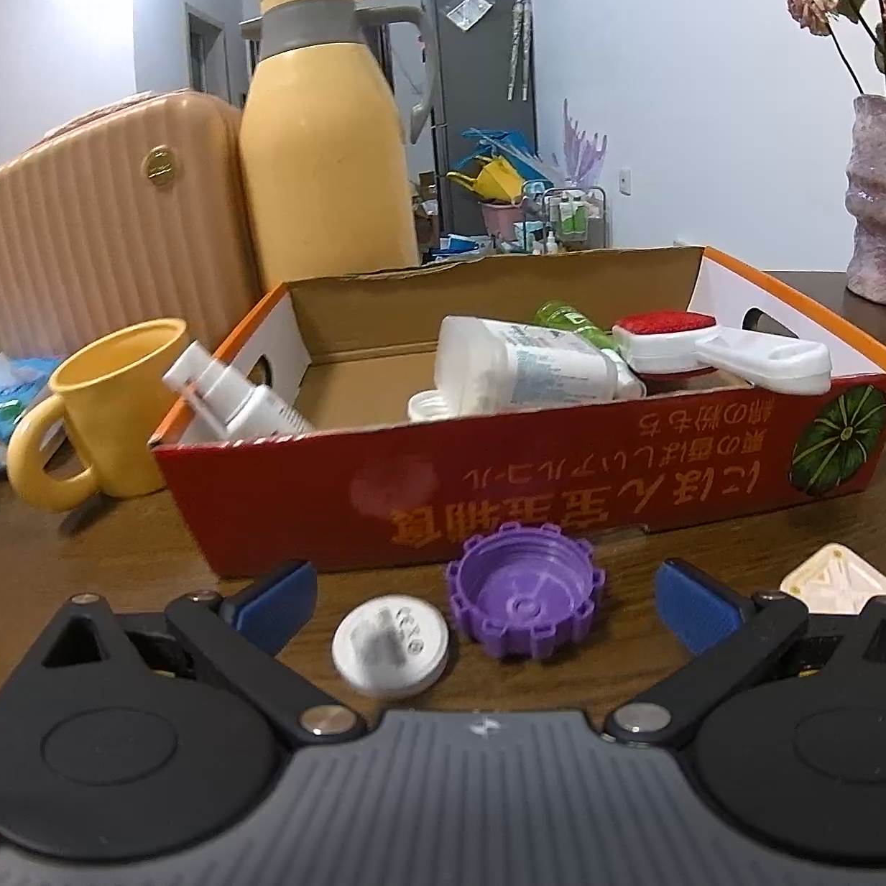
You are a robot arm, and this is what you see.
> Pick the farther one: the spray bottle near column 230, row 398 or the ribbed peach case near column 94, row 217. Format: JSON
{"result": "ribbed peach case"}
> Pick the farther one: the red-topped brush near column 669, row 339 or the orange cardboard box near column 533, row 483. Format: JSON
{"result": "red-topped brush"}
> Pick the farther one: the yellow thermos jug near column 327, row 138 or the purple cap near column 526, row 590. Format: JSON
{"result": "yellow thermos jug"}
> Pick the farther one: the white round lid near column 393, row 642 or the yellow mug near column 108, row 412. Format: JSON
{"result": "yellow mug"}
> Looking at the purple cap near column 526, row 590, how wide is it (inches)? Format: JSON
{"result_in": 2.1}
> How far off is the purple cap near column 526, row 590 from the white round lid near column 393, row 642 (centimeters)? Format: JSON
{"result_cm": 5.0}
